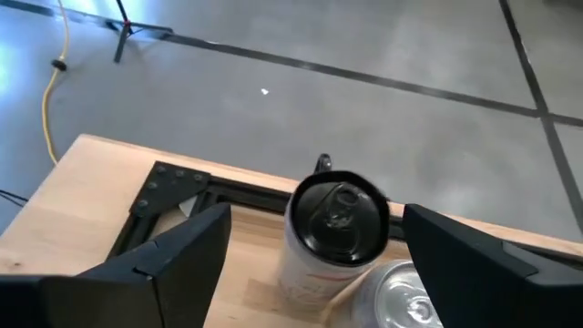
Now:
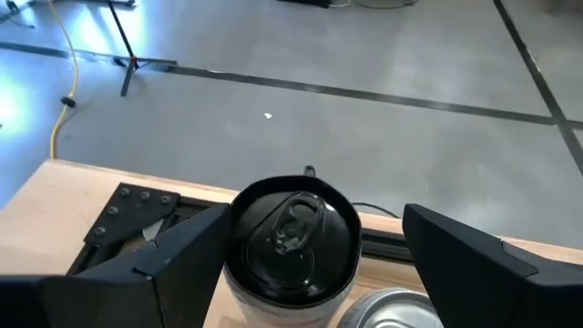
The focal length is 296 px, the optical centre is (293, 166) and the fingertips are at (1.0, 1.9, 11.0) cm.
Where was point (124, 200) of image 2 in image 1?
[161, 177]
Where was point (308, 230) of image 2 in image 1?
[352, 213]
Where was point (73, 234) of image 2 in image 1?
[116, 205]
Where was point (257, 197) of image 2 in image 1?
[310, 185]
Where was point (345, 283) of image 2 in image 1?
[377, 254]
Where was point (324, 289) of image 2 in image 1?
[362, 256]
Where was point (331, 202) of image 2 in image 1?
[367, 193]
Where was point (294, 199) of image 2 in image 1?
[340, 188]
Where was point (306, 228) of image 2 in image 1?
[351, 211]
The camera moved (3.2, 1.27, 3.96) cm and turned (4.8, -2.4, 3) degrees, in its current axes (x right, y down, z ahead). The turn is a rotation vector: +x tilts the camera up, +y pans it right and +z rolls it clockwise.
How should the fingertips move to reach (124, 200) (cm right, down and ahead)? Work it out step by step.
Same point in image 1: (161, 177)
Lens distortion: small
Without the rotation = (161, 177) rotated by (-4.8, 2.4, -3) degrees = (176, 208)
Parallax in x = 176 − 124 = 52 px
Pixels from centre = 176 − 293 = -117 px
Depth = (focal length × move right − pixels from centre × move ahead) ÷ parallax = (296 × 3.2 − (-117) × 3.96) ÷ 52 = (947.2 − (-463.32)) ÷ 52 = 1410.52 ÷ 52 = 27.1 cm
Right of the camera ≈ -15.6 cm
Down from the camera ≈ 3.2 cm
From the fingertips = (right, down, depth) − fingertips = (-15.6, 3.2, 27.1) − (1.0, 1.9, 11.0) = (-16.6, 1.3, 16.1) cm
Would the fingertips close on that exact spot? no
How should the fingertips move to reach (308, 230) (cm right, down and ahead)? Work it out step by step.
Same point in image 1: (352, 213)
Lens distortion: small
Without the rotation = (352, 213) rotated by (-4.8, 2.4, -3) degrees = (369, 236)
Parallax in x = 369 − 308 = 61 px
Pixels from centre = 369 − 293 = 76 px
Depth = (focal length × move right − pixels from centre × move ahead) ÷ parallax = (296 × 3.2 − 76 × 3.96) ÷ 61 = (947.2 − 300.96) ÷ 61 = 646.24 ÷ 61 = 10.6 cm
Right of the camera = (x − centre x) × depth ÷ focal length = (308 − 293) × 10.6 ÷ 296 = 0.5 cm
Down from the camera = (y − centre y) × depth ÷ focal length = (230 − 166) × 10.6 ÷ 296 = 2.3 cm
From the fingertips = (right, down, depth) − fingertips = (0.5, 2.3, 10.6) − (1.0, 1.9, 11.0) = (-0.5, 0.4, -0.4) cm
Would the fingertips close on that exact spot? yes
